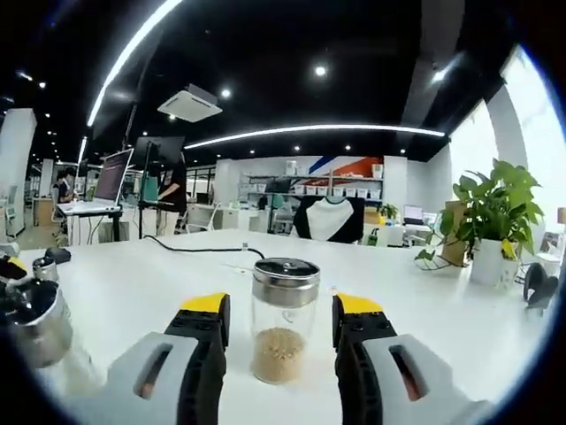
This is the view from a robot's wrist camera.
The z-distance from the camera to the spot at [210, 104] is 102.7 inches.
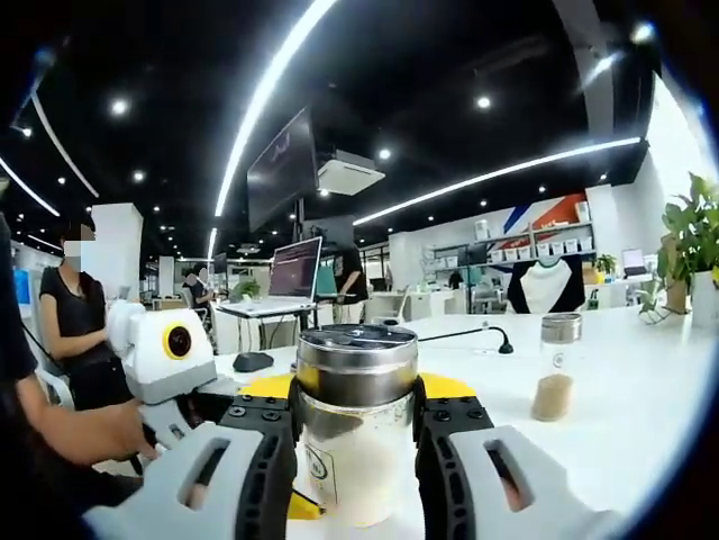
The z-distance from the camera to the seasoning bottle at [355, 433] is 3.2 inches.
